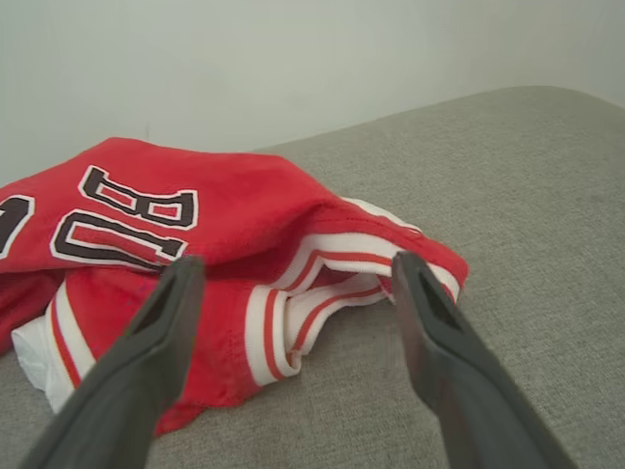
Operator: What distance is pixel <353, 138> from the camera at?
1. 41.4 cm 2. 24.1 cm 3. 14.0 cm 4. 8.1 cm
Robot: 1.
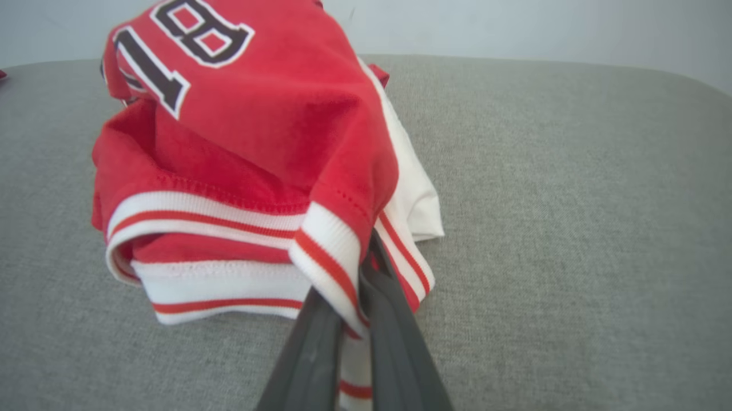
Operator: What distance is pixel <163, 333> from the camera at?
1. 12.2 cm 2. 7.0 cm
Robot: 1.
